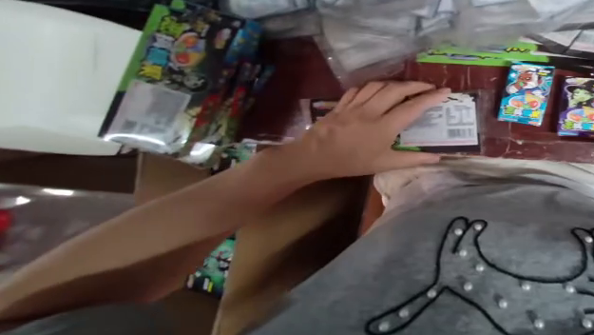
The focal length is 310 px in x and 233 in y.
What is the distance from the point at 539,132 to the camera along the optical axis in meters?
0.256

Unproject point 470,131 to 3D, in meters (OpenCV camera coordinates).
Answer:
(0.152, -0.037, 0.278)

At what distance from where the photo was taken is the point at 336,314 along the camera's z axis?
19.1cm

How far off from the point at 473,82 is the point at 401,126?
10.4cm

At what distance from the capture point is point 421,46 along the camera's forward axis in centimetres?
30.1

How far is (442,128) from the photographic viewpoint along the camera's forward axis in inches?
11.58

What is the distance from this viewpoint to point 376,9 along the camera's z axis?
30.0cm

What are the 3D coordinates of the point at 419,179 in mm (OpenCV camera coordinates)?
(125, 27, 364)

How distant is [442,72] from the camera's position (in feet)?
0.981

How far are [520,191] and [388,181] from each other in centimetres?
19.1

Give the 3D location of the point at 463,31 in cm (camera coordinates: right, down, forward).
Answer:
(14.0, -17.6, 25.9)

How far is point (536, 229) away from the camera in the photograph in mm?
185

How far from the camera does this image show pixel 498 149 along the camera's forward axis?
0.286 meters

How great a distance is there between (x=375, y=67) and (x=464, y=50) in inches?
4.18

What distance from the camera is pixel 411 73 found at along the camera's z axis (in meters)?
0.320
